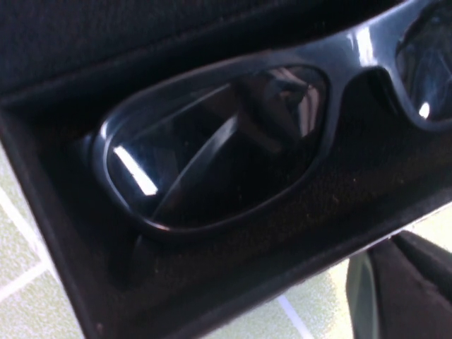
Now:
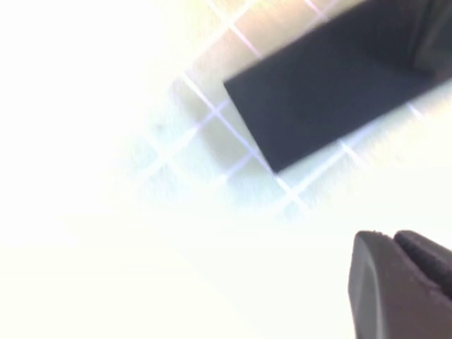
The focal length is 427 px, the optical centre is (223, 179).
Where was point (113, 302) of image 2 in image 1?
out of view
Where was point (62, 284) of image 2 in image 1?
out of view
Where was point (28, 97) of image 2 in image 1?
out of view
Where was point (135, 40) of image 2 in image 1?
out of view
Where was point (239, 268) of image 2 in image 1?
out of view
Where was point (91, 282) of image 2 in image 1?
out of view
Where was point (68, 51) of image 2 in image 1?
out of view
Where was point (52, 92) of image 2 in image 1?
out of view
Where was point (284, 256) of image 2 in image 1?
out of view
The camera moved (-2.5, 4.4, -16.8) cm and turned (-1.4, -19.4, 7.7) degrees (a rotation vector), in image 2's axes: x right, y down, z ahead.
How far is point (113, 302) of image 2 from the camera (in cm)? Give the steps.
Match in image 1: out of view, so can't triangulate
Depth ≈ 30.9 cm
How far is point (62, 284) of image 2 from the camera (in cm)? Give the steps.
Match in image 1: out of view, so can't triangulate
Depth ≈ 31.5 cm
